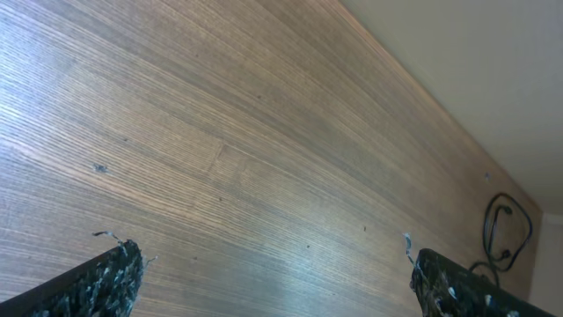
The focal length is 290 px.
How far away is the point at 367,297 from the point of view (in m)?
0.457

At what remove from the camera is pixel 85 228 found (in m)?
0.269

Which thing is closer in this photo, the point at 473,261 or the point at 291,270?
the point at 291,270

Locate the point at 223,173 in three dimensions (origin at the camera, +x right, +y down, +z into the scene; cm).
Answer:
(-7.0, 1.6, 33.8)

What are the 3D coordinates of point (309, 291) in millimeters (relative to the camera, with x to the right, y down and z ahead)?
(38, 186, 399)

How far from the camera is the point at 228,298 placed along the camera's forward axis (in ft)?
1.112

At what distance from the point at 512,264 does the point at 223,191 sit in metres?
0.794

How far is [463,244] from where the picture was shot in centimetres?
60.6

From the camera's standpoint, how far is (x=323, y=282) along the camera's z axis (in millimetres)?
412

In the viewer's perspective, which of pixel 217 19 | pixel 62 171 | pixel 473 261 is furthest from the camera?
pixel 473 261

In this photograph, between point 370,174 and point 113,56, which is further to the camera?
point 370,174

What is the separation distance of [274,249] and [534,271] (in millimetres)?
833

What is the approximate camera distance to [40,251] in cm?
25.1

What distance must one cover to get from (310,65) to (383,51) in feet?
0.535

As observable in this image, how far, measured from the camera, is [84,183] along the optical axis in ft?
0.882

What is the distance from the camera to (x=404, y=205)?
20.00 inches

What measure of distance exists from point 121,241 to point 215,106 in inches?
6.86
